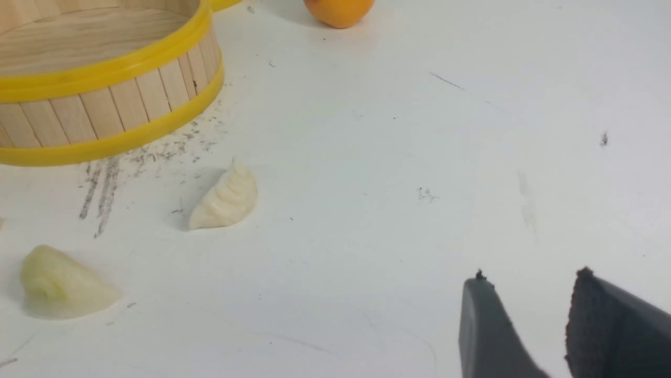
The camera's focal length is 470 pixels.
What's the distance from my viewpoint to point <419, 75> (inches)? No need to be exact.
Approximately 17 inches.
Say which is nearer to the lens: point <495, 346> or point <504, 143>.
Pretty sure it's point <495, 346>.
Compute the depth of point <649, 276> in camera coordinates. Measure in inches. No need to be exact.
It's 10 inches away.
